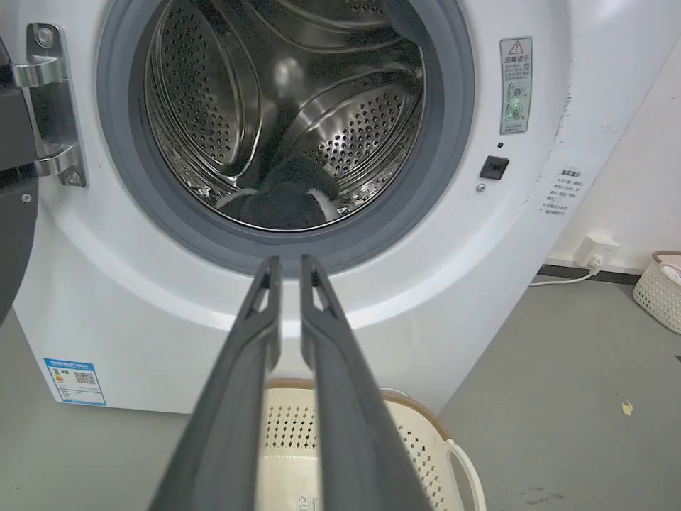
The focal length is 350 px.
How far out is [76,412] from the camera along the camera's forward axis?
50.4 centimetres

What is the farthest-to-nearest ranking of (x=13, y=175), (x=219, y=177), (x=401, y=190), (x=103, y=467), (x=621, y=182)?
(x=621, y=182)
(x=219, y=177)
(x=103, y=467)
(x=401, y=190)
(x=13, y=175)

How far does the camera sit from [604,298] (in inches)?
45.12

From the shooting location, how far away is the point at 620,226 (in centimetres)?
109.5

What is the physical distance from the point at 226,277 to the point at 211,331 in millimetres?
77

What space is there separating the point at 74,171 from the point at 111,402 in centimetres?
37.2

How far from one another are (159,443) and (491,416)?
1.963 feet

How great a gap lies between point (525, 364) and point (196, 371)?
2.387 ft

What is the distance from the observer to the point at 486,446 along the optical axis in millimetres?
647

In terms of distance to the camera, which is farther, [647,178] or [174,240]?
[647,178]

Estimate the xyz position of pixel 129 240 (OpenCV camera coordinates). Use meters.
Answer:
(-0.232, -0.016, 0.355)

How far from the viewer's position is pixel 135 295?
37.6 cm

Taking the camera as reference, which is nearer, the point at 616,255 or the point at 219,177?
the point at 219,177

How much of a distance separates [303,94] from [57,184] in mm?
466

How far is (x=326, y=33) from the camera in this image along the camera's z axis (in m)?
0.586

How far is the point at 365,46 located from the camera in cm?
60.8

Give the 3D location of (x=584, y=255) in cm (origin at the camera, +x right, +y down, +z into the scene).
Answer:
(73.5, -0.1, 112.4)

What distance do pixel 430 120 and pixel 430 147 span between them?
27mm

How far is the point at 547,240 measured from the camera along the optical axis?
39.1 cm

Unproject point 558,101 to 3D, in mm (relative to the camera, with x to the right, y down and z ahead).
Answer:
(187, -133, 312)

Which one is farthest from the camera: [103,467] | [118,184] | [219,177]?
[219,177]

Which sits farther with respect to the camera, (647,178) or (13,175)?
(647,178)

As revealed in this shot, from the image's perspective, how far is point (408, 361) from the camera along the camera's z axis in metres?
0.488
